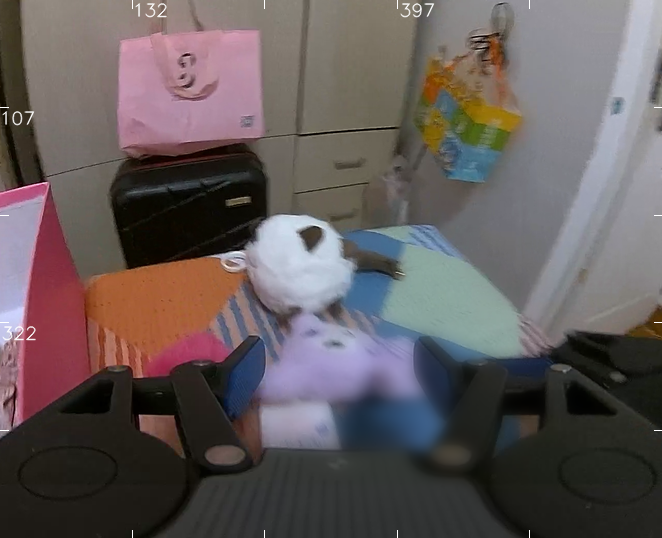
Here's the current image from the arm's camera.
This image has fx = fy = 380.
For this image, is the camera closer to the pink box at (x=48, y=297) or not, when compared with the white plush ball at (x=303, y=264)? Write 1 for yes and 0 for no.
1

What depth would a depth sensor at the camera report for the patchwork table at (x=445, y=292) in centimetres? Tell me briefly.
34.3 centimetres from the camera.

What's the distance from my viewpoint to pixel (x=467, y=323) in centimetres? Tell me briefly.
The camera is 31.2 centimetres from pixel (x=467, y=323).

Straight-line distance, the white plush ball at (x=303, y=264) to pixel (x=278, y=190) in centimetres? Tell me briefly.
My estimate is 88.2 centimetres.

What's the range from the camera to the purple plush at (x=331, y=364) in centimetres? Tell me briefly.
It's 21.1 centimetres away.

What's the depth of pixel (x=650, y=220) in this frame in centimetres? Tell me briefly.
Looks like 73.6 centimetres.

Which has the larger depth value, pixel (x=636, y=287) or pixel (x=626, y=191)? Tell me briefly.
Pixel (x=636, y=287) lies farther out.

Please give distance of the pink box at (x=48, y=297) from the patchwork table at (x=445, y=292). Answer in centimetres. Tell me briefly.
That's roughly 31.3 centimetres.

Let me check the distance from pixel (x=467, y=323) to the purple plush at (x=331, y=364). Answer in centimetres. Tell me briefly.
roughly 15.4 centimetres

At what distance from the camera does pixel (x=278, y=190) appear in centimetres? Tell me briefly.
Approximately 110.7 centimetres.

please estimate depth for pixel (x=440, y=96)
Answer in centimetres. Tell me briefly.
80.7 centimetres, roughly.

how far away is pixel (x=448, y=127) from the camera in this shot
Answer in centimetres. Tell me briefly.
Maybe 79.5 centimetres.

